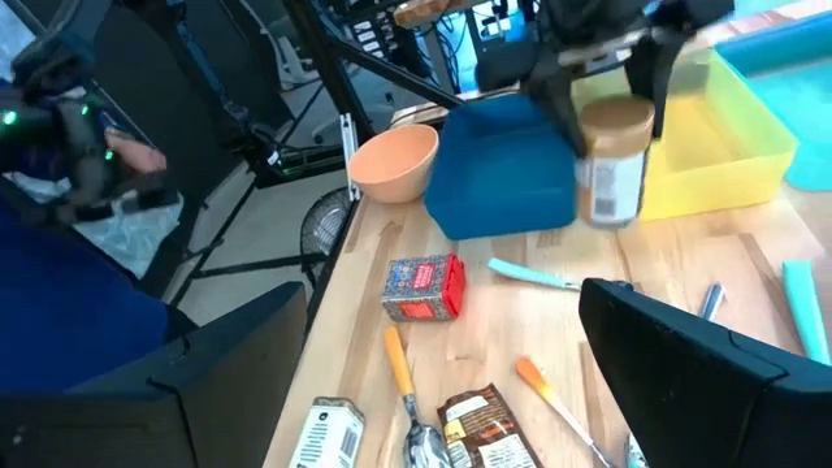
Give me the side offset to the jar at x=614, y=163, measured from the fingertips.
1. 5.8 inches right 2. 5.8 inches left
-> 1
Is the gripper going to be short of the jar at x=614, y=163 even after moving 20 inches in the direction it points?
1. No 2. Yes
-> 1
